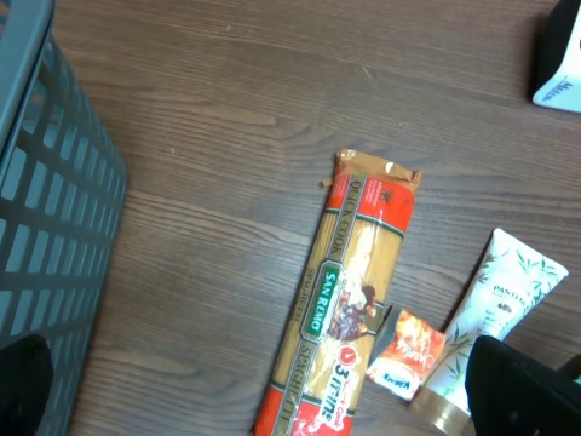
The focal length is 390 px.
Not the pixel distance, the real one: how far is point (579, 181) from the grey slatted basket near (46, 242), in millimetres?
approximately 532 millimetres

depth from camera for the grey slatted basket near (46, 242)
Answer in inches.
approximately 9.4 inches

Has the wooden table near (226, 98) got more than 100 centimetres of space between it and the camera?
no

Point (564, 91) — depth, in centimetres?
approximately 44.6 centimetres

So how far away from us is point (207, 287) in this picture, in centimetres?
approximately 40.6 centimetres

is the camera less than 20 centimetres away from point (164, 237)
no

